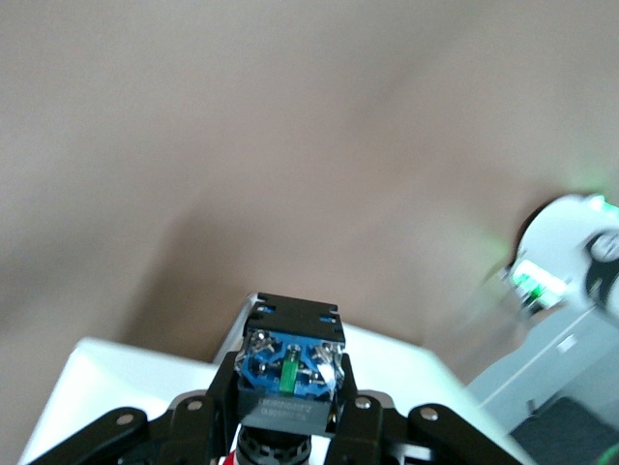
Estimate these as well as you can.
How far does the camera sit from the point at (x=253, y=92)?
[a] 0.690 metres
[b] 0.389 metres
[b]
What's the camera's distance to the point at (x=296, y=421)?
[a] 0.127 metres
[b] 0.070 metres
[a]
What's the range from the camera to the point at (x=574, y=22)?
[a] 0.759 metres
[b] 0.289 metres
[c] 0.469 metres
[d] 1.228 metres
[c]
